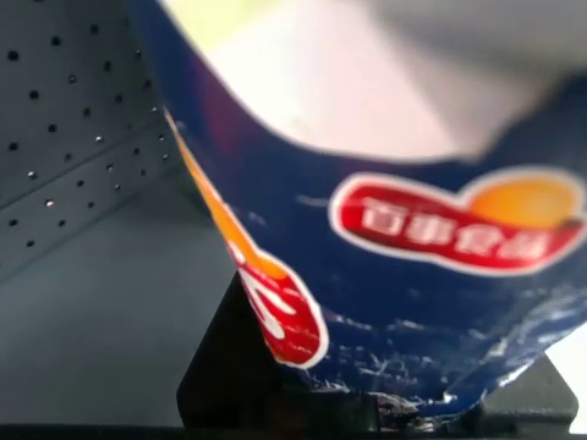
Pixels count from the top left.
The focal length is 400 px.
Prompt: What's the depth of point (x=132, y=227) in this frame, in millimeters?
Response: ~338 millimeters

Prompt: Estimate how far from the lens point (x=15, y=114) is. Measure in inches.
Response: ~9.8 inches

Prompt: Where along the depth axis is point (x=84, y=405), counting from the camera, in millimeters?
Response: ~250 millimeters

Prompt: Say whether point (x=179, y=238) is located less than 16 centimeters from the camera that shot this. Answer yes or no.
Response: no

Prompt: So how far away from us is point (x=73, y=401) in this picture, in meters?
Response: ~0.251 meters

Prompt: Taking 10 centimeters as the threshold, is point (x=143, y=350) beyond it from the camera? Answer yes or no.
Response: yes

